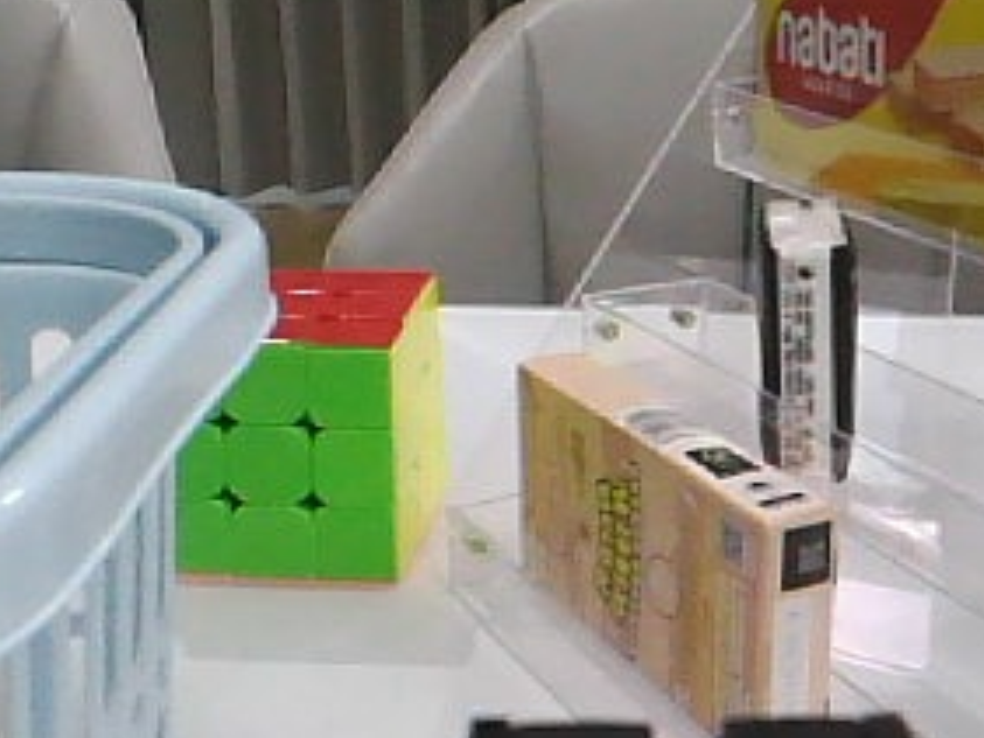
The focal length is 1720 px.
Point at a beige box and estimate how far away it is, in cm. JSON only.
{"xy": [681, 547], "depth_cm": 49.8}
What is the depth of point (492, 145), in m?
1.070
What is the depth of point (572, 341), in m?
0.633
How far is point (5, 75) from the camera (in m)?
1.067
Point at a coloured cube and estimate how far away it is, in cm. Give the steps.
Position in the image: (313, 473)
Edge pixels: (311, 271), (311, 578)
Span in pixels = 578 - 271 = 307 px
Actual span ≈ 11.5 cm
Depth = focal length * actual span / span in pixels = 1720 * 11.5 / 307 = 64.4 cm
